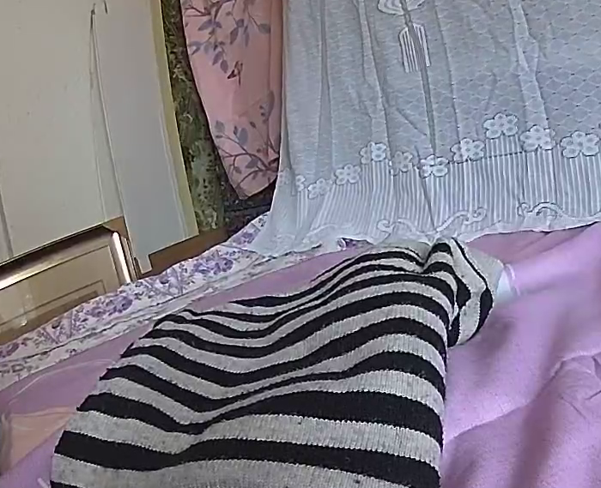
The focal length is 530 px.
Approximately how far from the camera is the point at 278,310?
39.2cm

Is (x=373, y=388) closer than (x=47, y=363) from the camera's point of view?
Yes

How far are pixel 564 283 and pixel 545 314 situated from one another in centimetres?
8.0

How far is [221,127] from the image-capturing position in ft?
4.75

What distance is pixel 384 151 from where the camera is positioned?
821 mm

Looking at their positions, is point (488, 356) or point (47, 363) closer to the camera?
point (488, 356)

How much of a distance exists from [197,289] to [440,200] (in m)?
0.38

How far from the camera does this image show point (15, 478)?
298 millimetres

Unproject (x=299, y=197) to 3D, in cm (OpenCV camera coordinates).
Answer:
(-0.4, -8.1, 92.6)

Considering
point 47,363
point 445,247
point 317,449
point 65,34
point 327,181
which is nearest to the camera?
point 317,449

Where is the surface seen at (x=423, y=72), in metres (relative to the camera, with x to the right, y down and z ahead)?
(0.169, -0.267, 0.764)

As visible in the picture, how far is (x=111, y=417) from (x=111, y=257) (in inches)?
48.60

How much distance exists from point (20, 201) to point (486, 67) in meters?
1.20

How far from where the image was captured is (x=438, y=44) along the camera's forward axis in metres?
0.74

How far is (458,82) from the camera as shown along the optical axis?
72.7 centimetres

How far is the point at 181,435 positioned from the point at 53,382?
33.0 centimetres

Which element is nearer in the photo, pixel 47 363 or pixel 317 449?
pixel 317 449

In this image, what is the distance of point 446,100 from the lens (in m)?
0.74

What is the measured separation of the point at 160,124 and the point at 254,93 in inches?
13.28

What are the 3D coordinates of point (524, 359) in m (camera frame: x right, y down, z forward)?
(0.144, 0.073, 0.313)

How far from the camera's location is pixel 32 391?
496mm

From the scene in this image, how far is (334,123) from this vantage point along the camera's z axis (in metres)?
0.89

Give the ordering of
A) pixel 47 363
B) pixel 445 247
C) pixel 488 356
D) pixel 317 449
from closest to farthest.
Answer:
pixel 317 449 → pixel 488 356 → pixel 445 247 → pixel 47 363
